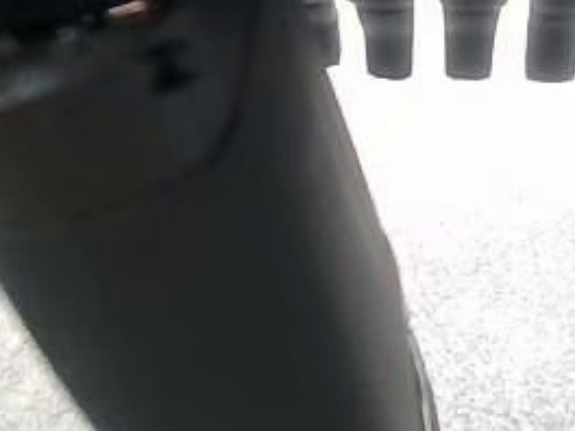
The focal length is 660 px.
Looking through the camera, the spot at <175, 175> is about 6.7 centimeters away.
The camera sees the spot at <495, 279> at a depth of 55.3 centimeters.
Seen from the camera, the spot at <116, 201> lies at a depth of 6.9 centimeters.
